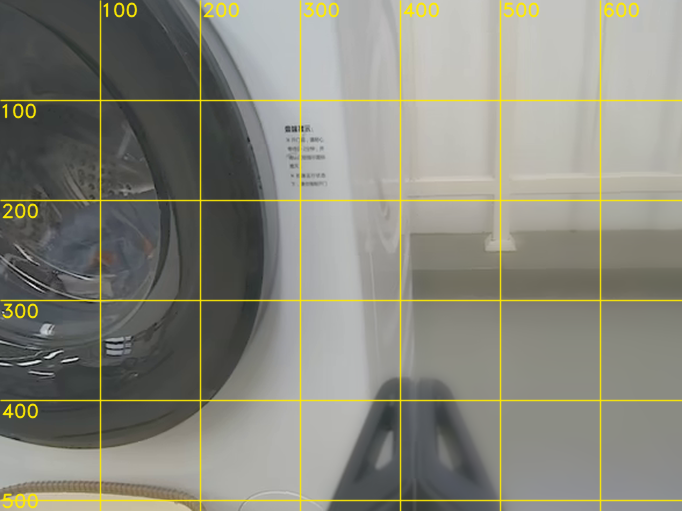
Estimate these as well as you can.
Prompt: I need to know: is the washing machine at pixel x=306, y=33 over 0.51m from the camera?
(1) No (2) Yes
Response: 1

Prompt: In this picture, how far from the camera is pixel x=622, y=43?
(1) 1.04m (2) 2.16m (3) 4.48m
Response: 1

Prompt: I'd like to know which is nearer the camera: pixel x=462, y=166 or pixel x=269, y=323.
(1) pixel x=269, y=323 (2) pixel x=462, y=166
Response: 1

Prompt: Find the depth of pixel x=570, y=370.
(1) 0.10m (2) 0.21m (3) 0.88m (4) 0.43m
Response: 3

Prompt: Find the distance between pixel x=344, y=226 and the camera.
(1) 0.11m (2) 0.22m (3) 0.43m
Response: 3

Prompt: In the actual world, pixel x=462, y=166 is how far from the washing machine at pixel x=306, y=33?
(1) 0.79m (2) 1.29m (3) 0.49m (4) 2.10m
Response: 1

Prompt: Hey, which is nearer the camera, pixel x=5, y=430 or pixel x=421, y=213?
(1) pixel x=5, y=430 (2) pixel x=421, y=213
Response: 1

